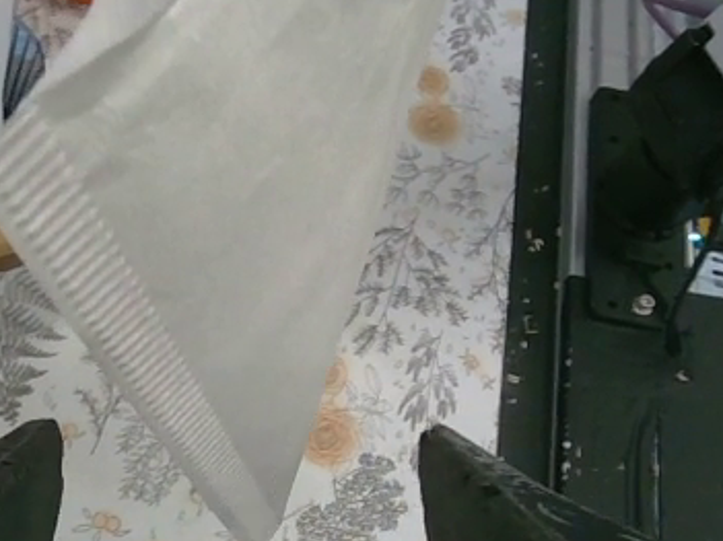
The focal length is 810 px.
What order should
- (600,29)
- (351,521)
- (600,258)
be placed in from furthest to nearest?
(600,29) → (600,258) → (351,521)

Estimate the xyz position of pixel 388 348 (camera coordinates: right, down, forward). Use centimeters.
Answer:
(1.7, 5.2, 53.4)

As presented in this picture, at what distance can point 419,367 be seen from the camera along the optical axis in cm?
53.2

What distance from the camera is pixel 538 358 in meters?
0.558

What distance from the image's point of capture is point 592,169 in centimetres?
62.5

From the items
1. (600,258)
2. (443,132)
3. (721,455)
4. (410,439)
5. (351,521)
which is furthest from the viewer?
(443,132)

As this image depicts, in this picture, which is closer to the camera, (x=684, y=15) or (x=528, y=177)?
(x=528, y=177)

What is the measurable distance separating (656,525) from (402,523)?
0.159 meters

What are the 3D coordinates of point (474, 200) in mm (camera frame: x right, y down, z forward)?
(80, -49, 604)

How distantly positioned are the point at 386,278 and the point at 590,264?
0.143 metres

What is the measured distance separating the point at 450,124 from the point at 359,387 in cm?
22.7

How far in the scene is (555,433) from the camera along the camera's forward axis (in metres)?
0.533

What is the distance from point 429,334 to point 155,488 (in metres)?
0.206

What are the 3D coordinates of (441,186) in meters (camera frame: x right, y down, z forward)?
(0.056, -0.060, 0.604)

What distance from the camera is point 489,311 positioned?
0.562 m

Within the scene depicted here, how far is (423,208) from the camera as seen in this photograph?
59.2 centimetres

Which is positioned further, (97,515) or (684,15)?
(684,15)

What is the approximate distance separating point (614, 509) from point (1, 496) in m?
0.470

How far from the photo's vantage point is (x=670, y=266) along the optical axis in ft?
1.947

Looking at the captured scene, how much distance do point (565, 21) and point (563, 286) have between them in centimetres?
25.4

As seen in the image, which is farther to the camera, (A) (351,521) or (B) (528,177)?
(B) (528,177)

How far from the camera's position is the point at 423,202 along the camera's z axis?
23.39 inches

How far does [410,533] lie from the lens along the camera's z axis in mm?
480
